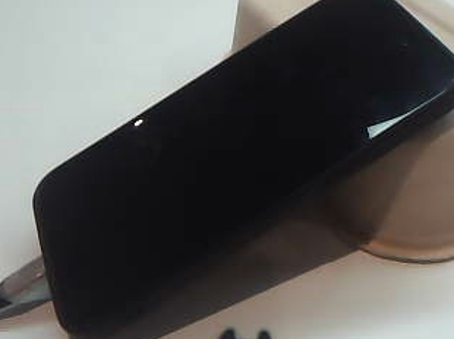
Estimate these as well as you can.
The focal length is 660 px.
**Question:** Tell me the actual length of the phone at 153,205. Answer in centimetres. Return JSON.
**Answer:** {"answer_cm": 16.2}

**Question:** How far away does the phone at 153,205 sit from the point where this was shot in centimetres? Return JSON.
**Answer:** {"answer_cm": 23.7}

